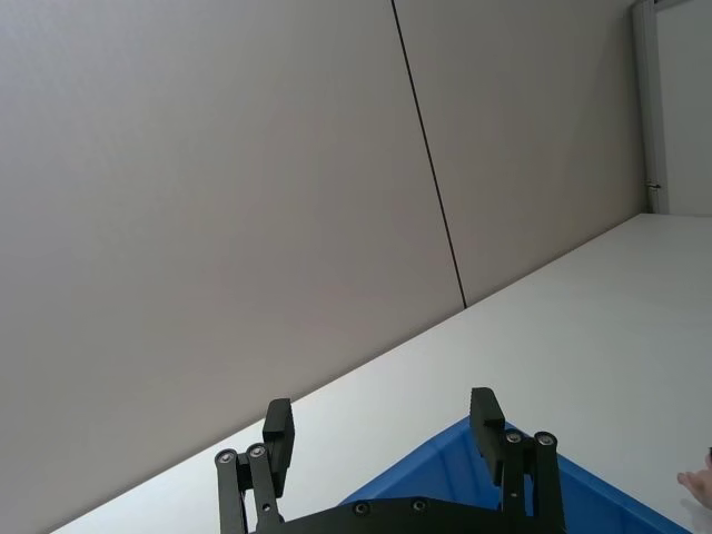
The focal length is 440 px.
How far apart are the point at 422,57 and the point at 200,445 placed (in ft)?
1.732

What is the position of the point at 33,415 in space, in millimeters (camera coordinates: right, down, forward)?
(-297, 142, 398)

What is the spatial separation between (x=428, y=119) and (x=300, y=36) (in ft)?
0.623

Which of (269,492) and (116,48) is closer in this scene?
(269,492)

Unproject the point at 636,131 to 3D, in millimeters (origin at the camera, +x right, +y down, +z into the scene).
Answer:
(494, -228, 769)

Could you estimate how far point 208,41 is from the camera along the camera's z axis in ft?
1.419

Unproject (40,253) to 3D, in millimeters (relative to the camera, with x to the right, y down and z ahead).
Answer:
(-282, -6, 387)

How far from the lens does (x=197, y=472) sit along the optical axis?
1.469 ft

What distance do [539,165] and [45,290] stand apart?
2.131 feet

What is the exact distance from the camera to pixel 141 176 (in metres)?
0.419

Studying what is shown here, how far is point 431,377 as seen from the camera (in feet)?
1.651

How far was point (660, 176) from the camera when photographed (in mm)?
765

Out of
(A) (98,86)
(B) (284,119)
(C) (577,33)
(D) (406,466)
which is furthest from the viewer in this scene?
(C) (577,33)

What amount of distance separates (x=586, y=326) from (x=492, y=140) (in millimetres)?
281

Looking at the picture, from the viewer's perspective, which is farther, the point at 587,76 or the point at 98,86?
the point at 587,76

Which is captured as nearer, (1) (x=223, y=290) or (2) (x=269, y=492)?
(2) (x=269, y=492)

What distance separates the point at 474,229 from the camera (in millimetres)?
628

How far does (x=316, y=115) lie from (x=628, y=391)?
1.386 feet

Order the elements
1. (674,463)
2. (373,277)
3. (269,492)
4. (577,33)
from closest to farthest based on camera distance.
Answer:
1. (269,492)
2. (674,463)
3. (373,277)
4. (577,33)

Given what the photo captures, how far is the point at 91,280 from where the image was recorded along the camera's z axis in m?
0.408

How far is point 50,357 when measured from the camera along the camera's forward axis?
0.399 meters

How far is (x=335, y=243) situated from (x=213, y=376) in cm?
20.3

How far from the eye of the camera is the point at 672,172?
2.439 ft
